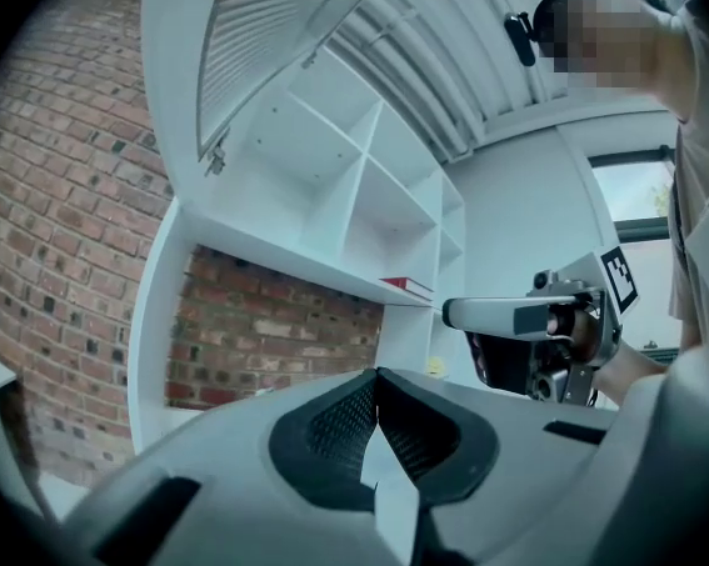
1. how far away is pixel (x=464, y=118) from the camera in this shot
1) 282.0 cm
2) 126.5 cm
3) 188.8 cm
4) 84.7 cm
4
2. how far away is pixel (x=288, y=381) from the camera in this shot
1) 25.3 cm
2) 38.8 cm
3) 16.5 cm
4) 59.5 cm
4
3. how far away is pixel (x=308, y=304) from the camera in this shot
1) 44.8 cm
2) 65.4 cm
2
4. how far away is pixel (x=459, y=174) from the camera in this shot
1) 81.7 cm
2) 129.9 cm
2
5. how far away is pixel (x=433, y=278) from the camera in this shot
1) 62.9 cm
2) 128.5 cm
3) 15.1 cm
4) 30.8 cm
1
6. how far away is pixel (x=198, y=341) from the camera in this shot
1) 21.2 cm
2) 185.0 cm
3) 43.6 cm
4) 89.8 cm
3
